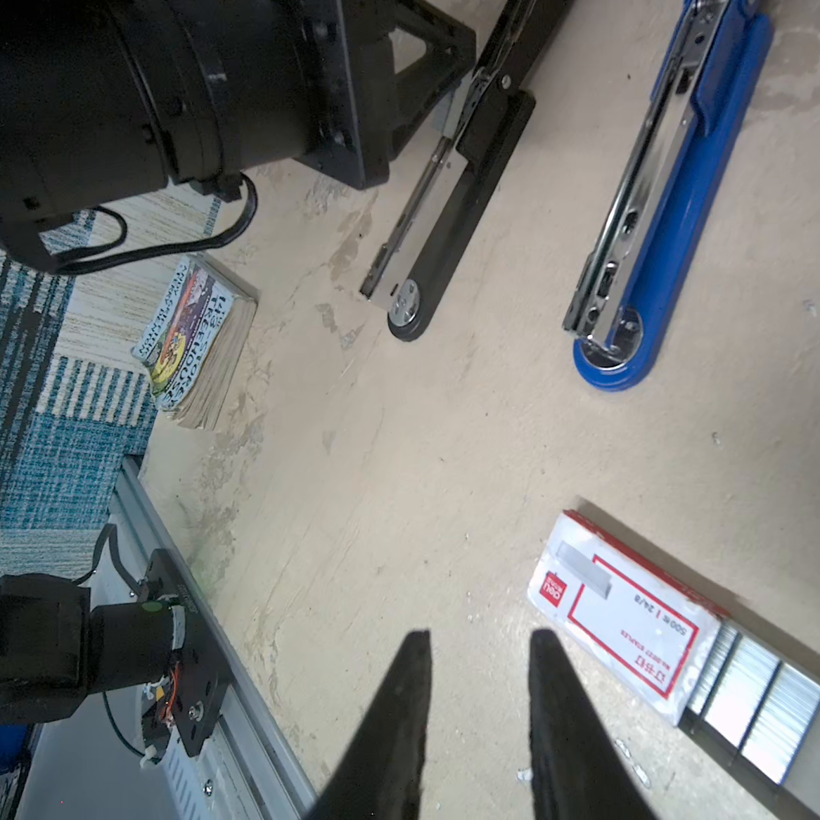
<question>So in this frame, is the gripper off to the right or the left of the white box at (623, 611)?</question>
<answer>Left.</answer>
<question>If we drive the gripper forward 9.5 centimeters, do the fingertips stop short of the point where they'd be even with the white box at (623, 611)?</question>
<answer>No.</answer>
